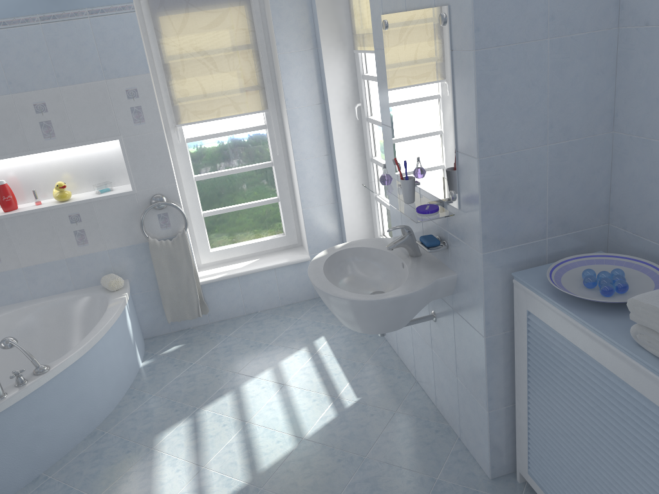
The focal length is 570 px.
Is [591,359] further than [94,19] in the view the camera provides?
No

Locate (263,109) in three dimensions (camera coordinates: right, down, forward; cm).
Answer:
(-43, -90, 372)

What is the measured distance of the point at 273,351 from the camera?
3.47 meters

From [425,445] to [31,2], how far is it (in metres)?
3.03

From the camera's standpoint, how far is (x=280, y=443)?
269 centimetres

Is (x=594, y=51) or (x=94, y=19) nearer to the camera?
(x=594, y=51)

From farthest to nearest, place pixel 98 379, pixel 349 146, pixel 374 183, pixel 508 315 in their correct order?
pixel 349 146, pixel 98 379, pixel 374 183, pixel 508 315

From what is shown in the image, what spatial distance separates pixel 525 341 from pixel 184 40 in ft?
8.76

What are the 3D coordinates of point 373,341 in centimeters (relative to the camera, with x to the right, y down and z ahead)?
(26, 57, 343)

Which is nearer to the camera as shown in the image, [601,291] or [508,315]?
[601,291]

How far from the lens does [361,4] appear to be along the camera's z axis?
3097 millimetres

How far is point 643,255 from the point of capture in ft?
6.32

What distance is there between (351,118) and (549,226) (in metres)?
1.89

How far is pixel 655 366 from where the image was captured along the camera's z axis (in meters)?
1.39

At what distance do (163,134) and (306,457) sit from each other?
2.05 metres

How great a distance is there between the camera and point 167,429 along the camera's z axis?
2903mm

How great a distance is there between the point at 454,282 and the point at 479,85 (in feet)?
2.58

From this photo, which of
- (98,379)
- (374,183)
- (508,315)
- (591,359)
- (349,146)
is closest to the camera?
(591,359)

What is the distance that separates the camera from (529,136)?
1858 millimetres

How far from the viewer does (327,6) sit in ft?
11.0

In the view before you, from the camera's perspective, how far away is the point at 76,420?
287cm

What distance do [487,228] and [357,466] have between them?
1.23 meters

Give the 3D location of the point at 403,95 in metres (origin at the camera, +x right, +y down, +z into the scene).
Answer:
(0.30, -0.61, 2.31)
